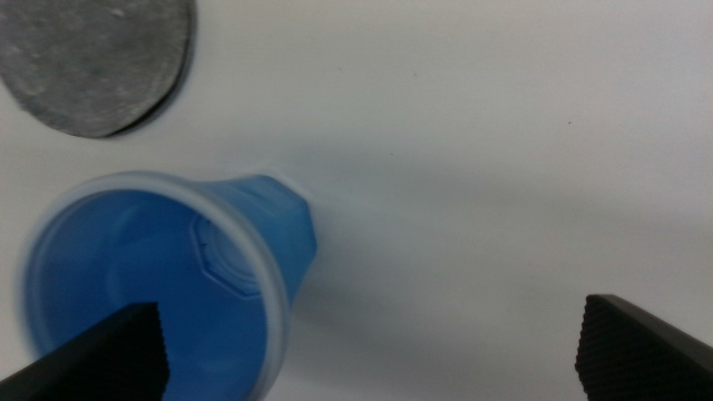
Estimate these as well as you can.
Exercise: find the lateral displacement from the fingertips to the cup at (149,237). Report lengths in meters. 0.078 m left
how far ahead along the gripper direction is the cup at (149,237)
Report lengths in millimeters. Around 59 mm
